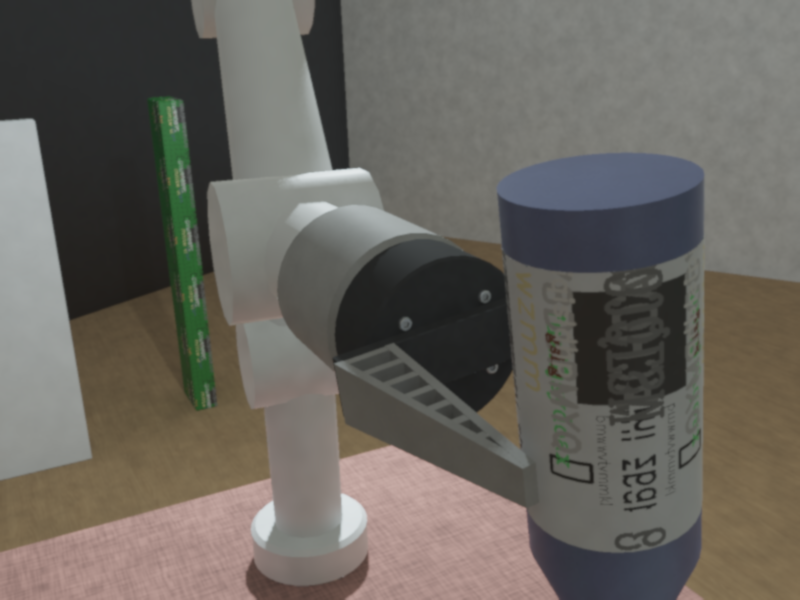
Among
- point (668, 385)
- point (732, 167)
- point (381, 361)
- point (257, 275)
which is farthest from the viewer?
point (732, 167)

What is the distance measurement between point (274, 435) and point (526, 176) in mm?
485

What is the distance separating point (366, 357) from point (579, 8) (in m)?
3.818

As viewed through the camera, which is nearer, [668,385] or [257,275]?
[668,385]

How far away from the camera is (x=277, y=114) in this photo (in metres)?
0.476

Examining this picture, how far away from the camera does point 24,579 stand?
0.697 m

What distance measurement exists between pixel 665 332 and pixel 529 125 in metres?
4.000

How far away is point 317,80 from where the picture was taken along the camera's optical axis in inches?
174.11

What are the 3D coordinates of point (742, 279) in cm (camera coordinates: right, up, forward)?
(149.7, 9.0, 361.3)

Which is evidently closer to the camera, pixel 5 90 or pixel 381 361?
pixel 381 361

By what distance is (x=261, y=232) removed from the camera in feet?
1.323

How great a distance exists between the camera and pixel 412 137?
4.465m

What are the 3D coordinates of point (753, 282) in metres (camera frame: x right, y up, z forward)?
(1.526, 0.076, 3.568)

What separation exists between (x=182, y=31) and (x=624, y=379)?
3785 millimetres

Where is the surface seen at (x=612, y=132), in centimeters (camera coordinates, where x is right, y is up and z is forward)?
(98.5, 77.7, 383.2)

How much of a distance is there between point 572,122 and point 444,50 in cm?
78.3

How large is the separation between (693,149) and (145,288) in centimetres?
250.7

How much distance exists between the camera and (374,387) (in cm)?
26.6

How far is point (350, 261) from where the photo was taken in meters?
0.320

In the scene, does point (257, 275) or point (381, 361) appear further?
point (257, 275)

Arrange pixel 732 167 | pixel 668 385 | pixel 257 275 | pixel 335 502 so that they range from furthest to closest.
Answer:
pixel 732 167, pixel 335 502, pixel 257 275, pixel 668 385

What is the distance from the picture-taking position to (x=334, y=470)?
26.77 inches

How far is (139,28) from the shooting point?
3456mm
